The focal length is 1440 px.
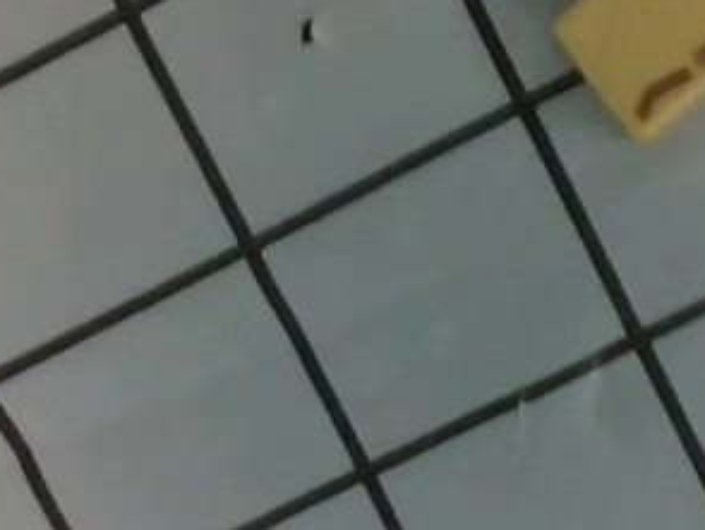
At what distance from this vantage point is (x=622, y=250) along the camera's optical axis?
22.3 centimetres

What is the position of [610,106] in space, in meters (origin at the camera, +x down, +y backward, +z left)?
(-0.023, -0.212, -0.038)

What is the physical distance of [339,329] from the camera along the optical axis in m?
0.229

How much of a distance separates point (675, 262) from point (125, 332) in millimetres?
87

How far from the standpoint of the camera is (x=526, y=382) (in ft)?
0.740

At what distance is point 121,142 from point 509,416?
0.075 meters

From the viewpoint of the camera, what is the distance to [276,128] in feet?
0.751

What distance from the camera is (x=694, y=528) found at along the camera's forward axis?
0.223m

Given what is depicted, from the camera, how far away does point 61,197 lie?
9.19 inches

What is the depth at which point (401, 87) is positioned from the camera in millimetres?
226

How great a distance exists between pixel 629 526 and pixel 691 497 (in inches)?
0.42

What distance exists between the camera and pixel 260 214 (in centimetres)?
23.0

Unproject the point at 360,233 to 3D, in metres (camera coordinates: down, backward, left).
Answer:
(-0.005, -0.228, -0.001)

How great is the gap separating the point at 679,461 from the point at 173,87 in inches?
3.88

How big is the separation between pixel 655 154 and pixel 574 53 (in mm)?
22

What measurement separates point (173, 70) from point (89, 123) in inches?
0.62

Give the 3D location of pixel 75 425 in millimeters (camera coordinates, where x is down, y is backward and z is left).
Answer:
(26, -235, 44)

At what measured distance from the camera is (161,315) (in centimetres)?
23.2
